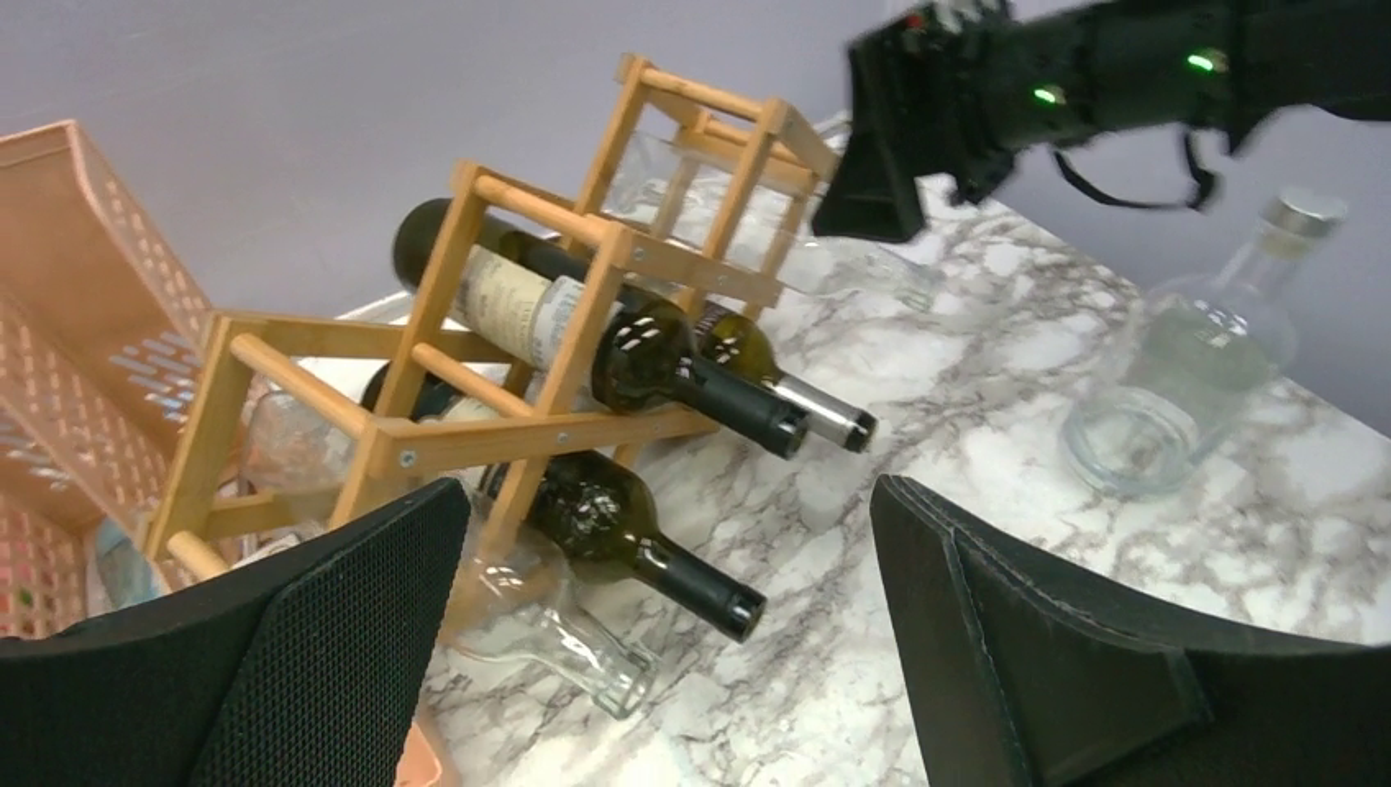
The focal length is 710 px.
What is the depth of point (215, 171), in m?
0.53
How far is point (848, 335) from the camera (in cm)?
63.8
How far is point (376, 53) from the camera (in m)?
0.54
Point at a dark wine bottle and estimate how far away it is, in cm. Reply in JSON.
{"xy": [650, 373], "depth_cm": 40.1}
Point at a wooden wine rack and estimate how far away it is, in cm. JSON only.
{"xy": [760, 148], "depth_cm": 43.5}
